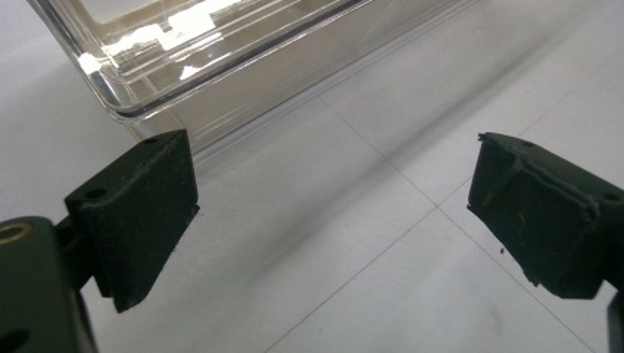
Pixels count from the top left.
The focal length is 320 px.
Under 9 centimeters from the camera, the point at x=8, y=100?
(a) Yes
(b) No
b

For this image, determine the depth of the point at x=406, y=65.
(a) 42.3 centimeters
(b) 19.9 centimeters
b

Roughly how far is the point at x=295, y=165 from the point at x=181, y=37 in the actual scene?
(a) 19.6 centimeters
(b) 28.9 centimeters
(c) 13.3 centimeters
c

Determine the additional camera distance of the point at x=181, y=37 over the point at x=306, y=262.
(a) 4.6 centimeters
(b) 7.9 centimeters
b

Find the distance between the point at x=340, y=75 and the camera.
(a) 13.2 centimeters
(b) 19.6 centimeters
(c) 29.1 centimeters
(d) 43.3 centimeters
b

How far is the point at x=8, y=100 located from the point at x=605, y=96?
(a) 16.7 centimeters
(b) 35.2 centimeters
b

